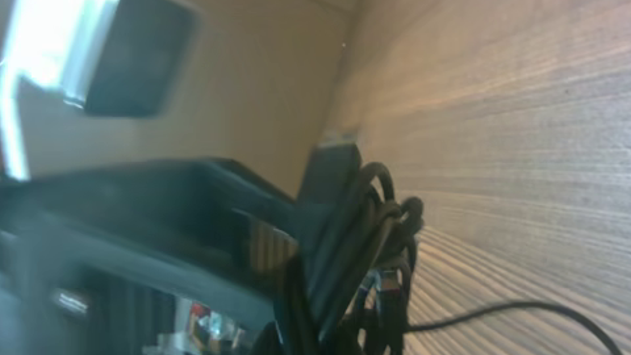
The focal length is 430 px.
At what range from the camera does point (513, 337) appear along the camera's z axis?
25.8 cm

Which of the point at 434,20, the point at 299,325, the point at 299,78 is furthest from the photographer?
the point at 299,78

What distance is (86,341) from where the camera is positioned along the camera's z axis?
4.08 inches

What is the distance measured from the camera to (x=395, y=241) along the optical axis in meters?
0.107

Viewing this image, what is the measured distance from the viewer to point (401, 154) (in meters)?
0.491

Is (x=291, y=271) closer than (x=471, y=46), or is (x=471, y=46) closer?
(x=291, y=271)

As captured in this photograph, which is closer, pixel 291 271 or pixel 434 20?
pixel 291 271

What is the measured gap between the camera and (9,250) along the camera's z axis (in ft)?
0.329

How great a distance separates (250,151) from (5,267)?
2.638 ft

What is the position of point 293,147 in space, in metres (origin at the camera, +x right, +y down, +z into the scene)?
(-0.046, -0.063, 0.916)

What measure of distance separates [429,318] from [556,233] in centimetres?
13.9

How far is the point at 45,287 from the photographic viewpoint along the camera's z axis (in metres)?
0.100

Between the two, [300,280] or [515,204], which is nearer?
[300,280]

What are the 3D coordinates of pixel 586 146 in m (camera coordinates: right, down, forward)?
(0.156, -0.018, 0.245)

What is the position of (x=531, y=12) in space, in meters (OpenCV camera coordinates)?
(0.166, -0.127, 0.329)

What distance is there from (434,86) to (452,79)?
0.039 metres

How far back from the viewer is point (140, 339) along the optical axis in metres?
0.108

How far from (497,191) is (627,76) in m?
0.108

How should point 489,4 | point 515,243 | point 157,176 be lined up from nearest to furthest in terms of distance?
point 157,176 < point 515,243 < point 489,4

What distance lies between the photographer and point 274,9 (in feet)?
2.931

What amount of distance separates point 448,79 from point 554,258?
23.4 cm

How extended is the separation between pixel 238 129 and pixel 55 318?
806 millimetres

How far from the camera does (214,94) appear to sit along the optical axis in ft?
2.886
